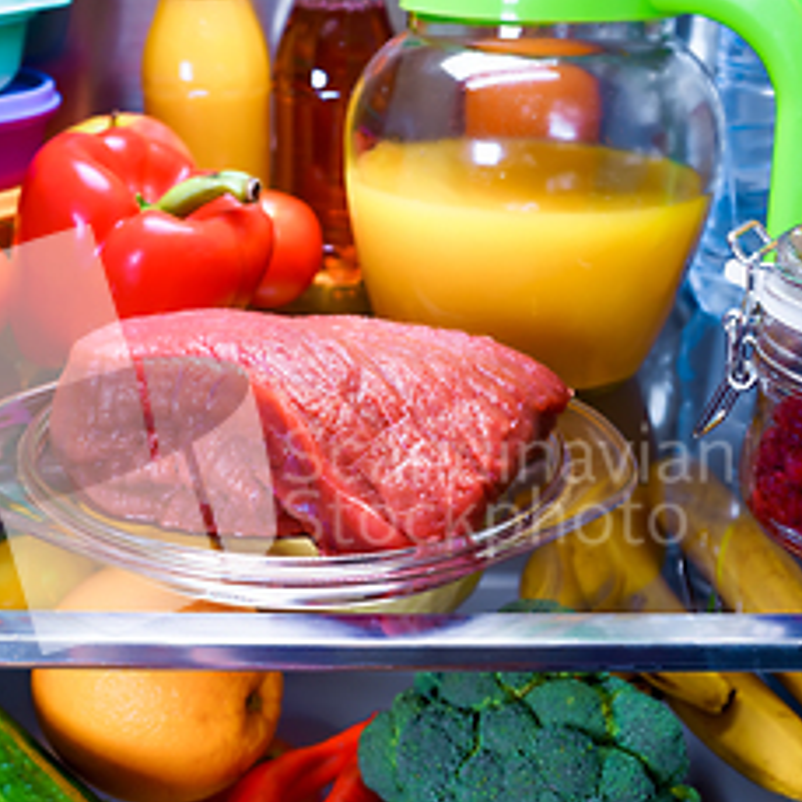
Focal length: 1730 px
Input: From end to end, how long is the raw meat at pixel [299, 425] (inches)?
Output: Roughly 6.4 in.
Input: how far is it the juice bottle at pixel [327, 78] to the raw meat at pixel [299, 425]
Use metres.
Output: Roughly 0.325 m.
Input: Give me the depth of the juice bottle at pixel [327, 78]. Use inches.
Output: Roughly 32.8 in.
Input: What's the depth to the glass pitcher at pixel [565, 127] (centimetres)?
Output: Roughly 63.3 cm.
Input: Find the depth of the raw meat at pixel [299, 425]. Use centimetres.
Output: Roughly 55.6 cm.
